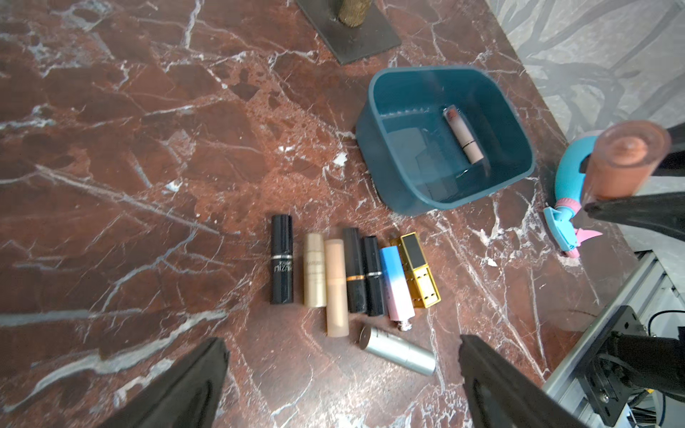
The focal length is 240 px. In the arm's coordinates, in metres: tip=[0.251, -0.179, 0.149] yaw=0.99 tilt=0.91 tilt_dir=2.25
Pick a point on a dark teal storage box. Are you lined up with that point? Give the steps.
Dark teal storage box: pixel (424, 176)
Spot straight below the gripper: (284, 330)
Gap right in the image ≈ 0.175 m
Gap up in the image ≈ 0.181 m
Image right, in the arm's axes = (cos(yaw), sin(yaw)) = (cos(0.99), sin(0.99)) = (0.549, 0.836)
Image up, in the arm's axes = (-sin(yaw), cos(yaw)) = (-0.836, 0.549)
Move = gap right × image right + gap up × image up = 0.175 × (0.549, 0.836) + 0.181 × (-0.836, 0.549) = (-0.055, 0.246) m
Target = tip + move = (0.251, -0.179) + (-0.055, 0.246) = (0.196, 0.067) m
Distance to move = √((-0.055)² + 0.246²) = 0.252 m
Lined up (within 0.02 m)? 0.252 ≥ 0.02, so no
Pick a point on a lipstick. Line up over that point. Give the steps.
Lipstick: pixel (282, 220)
Spot straight below the gripper: (284, 330)
Gap right in the image ≈ -0.013 m
Gap up in the image ≈ 0.089 m
Image right, in the arm's axes = (cos(yaw), sin(yaw)) = (cos(0.99), sin(0.99)) = (0.549, 0.836)
Image up, in the arm's axes = (-sin(yaw), cos(yaw)) = (-0.836, 0.549)
Move = gap right × image right + gap up × image up = -0.013 × (0.549, 0.836) + 0.089 × (-0.836, 0.549) = (-0.082, 0.038) m
Target = tip + move = (0.251, -0.179) + (-0.082, 0.038) = (0.169, -0.141) m
Distance to move = √((-0.082)² + 0.038²) = 0.090 m
Lined up already (within 0.02 m)? 0.090 ≥ 0.02, so no
